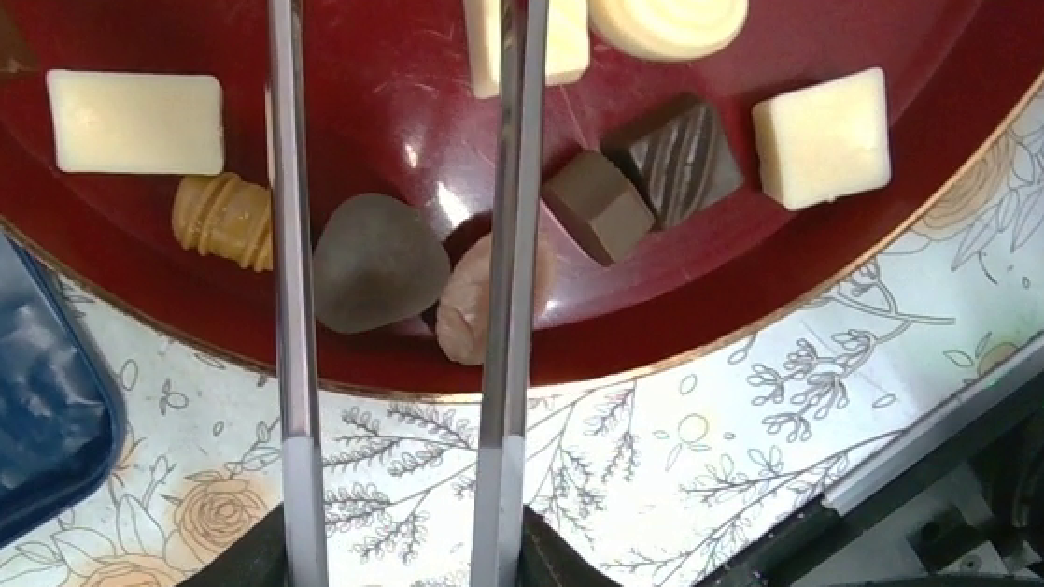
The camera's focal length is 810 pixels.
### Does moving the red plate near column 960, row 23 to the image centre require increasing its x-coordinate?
no

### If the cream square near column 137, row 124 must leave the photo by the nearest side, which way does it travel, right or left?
left

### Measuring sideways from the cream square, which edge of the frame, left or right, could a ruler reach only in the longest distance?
right

